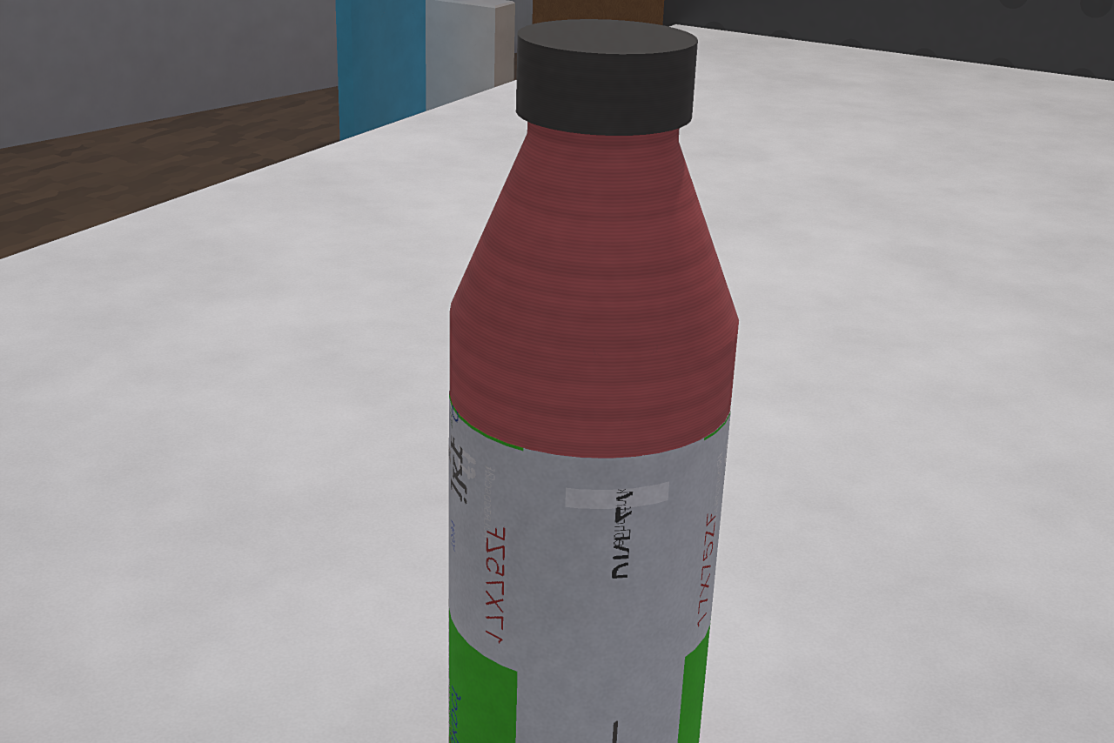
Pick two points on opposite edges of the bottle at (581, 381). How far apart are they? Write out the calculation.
Real span ≈ 5.0 cm
Endpoints: (449, 381), (733, 381)
Apparent span = 733 - 449 = 284 px
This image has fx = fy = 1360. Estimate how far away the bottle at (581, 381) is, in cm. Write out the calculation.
Distance from the camera = focal length · real span / apparent span = 1360 · 5.0 / 284 = 23.9 cm
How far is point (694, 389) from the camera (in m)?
0.231
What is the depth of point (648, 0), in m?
2.623
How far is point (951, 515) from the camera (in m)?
0.410
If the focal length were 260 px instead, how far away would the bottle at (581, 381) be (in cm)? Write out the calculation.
Distance from the camera = focal length · real span / apparent span = 260 · 5.0 / 284 = 4.6 cm
